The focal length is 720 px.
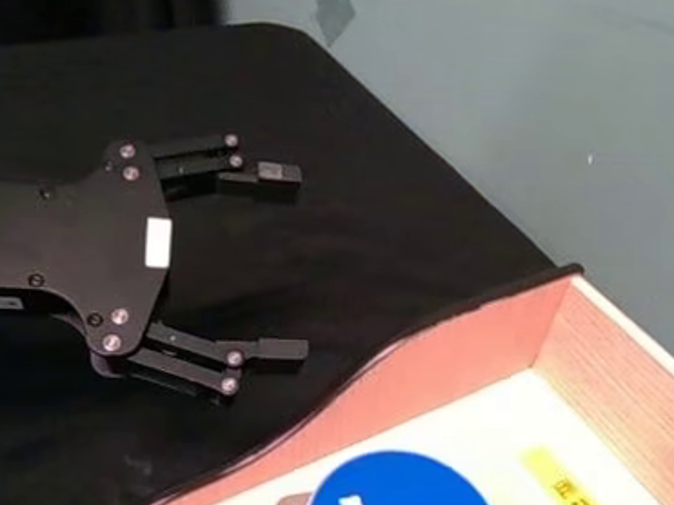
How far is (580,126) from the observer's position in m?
0.476

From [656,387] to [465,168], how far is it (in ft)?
1.192

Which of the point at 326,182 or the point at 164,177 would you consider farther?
the point at 326,182

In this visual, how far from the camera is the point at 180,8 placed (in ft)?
2.960

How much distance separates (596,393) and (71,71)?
0.554 metres

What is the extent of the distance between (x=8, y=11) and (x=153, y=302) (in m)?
0.726

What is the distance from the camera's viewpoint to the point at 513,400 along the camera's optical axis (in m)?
0.295

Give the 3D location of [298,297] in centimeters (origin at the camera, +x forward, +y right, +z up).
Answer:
(45.9, -2.4, -2.9)

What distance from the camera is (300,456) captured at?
254 mm

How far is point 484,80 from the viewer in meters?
0.552

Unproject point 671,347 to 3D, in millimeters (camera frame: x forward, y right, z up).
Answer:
(444, 213, -61)

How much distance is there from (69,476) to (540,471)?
220 millimetres

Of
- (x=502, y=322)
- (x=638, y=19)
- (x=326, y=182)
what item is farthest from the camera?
(x=326, y=182)

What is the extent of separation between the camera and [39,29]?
0.879 meters

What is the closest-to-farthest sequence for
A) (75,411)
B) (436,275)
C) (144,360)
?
(144,360)
(75,411)
(436,275)

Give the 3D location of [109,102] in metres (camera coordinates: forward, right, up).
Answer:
(0.624, -0.191, 0.125)

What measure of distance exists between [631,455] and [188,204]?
0.354 metres

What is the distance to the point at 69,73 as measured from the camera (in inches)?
25.85

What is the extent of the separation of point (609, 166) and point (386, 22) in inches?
10.73

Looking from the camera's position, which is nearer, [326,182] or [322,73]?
[326,182]

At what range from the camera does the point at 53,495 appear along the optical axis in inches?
13.00

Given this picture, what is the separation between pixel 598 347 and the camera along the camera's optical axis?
0.892 ft

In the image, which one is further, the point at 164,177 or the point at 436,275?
the point at 436,275
